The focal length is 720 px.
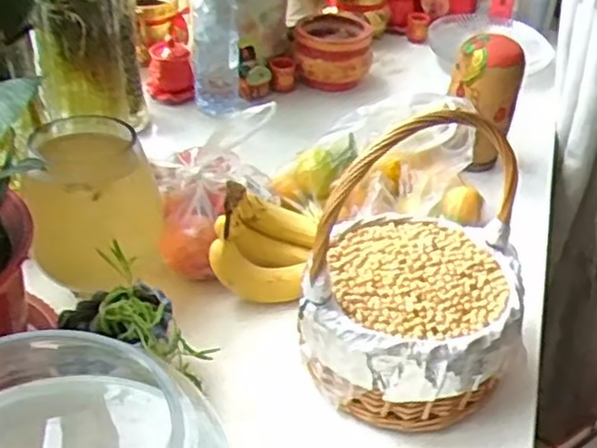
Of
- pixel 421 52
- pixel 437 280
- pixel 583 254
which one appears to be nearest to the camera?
pixel 437 280

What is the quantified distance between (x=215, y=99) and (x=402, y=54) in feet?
1.473

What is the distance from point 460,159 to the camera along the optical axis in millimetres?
851

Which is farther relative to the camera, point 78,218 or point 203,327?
point 203,327

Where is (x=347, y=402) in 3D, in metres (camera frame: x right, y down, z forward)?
(0.044, 0.160, 0.638)

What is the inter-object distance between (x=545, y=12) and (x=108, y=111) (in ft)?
3.229

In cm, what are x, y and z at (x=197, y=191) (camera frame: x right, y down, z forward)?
(-11.2, -3.6, 80.0)

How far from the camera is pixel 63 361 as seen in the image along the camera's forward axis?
534mm

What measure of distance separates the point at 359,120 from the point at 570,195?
0.470 metres

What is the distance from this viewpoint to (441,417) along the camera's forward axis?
24.71 inches

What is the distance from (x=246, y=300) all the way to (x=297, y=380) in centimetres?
12.0

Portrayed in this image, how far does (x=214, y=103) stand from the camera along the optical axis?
43.13 inches

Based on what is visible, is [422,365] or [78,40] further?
[78,40]

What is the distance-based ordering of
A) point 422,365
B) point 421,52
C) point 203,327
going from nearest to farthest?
point 422,365, point 203,327, point 421,52

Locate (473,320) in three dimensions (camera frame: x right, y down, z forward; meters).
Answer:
(0.152, 0.084, 0.615)

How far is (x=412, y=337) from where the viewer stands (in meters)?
0.591

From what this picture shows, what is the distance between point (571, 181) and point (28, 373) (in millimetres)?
897

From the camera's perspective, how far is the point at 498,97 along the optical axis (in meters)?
0.956

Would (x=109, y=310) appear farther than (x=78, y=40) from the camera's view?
No

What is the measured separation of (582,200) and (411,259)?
0.621 m

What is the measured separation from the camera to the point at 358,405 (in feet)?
2.074

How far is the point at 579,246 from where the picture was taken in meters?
1.213

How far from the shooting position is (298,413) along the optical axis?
25.67 inches
